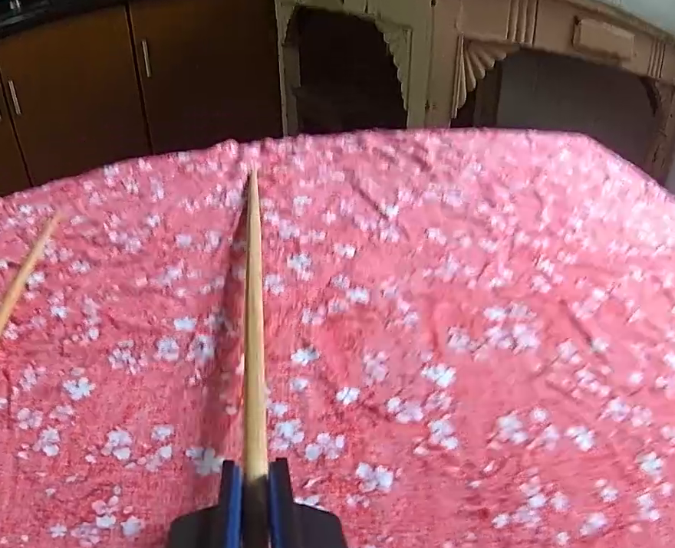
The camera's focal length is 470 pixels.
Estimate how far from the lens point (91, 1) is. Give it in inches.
Somewhere near 36.9 in.
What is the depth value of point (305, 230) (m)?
0.252 m.
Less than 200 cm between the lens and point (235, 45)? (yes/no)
yes
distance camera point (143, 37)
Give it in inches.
41.7 in from the camera.
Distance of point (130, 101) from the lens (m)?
Around 1.144 m.
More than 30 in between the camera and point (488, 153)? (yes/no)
no
